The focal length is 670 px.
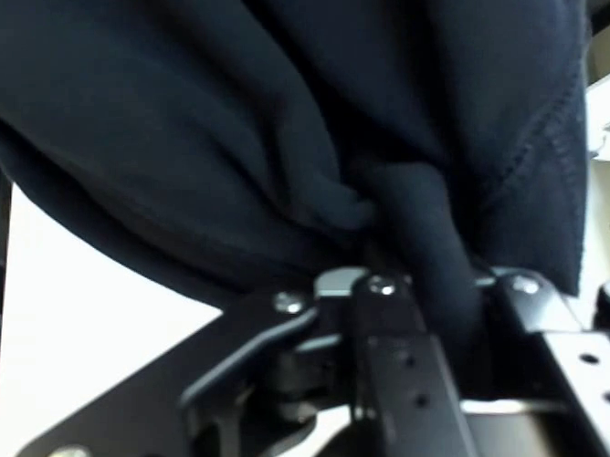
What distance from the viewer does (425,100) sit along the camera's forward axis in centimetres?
13.4

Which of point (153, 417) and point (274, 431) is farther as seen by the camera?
point (274, 431)

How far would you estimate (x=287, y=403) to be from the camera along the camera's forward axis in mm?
124

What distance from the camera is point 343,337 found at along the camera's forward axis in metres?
0.123

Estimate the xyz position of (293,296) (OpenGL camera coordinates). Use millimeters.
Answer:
(-2, -12, -122)

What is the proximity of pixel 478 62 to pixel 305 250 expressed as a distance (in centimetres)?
5.5

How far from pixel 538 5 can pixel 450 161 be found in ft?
0.114

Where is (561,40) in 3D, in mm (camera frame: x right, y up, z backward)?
(48, 35, -124)

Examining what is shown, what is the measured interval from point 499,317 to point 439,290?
1.2 centimetres

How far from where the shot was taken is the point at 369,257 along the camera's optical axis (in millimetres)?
148

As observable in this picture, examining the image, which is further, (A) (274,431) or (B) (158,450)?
(A) (274,431)

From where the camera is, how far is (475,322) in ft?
0.418

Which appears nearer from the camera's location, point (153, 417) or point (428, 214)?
point (153, 417)

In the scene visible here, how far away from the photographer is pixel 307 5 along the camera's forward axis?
125 millimetres

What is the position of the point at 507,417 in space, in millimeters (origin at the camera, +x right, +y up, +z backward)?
(29, -27, -97)

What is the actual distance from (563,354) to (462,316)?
0.028 metres

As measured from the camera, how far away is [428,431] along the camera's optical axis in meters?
0.084

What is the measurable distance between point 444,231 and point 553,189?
25mm

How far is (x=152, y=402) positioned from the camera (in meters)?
0.095

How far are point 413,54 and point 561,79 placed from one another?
1.11 inches

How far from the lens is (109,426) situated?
0.298ft
